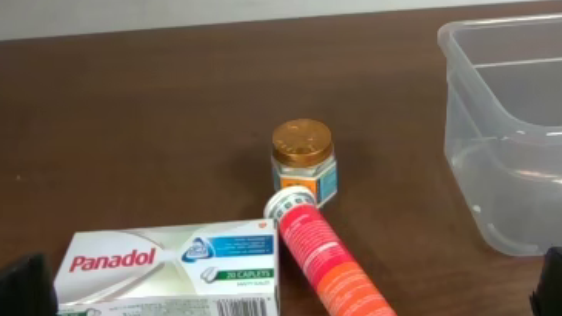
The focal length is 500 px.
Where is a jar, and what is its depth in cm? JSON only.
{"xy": [304, 161], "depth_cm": 31.7}
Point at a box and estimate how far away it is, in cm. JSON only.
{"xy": [187, 275], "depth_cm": 26.6}
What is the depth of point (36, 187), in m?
0.381
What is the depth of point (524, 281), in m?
0.282
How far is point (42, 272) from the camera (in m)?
0.092
